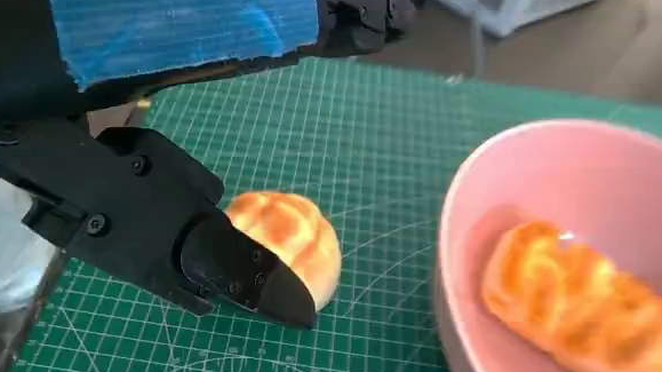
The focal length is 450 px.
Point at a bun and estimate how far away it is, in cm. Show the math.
Pixel: (294, 229)
Endpoints: (252, 191), (338, 280)
Size in the image = sqrt((338 - 252)^2 + (280 - 191)^2) = 124 px
True size: about 7.2 cm
Depth = focal length * true size / size in the image = 450 * 7.2 / 124 = 26.1 cm
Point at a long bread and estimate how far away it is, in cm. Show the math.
Pixel: (580, 303)
Endpoints: (561, 364), (624, 271)
Size in the image = sqrt((624 - 561)^2 + (364 - 271)^2) = 112 px
True size: about 5.8 cm
Depth = focal length * true size / size in the image = 450 * 5.8 / 112 = 23.3 cm
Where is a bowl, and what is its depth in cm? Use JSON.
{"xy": [551, 179], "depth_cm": 26.9}
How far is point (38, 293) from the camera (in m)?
0.26
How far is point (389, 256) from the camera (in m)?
0.30
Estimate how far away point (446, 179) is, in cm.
34.7
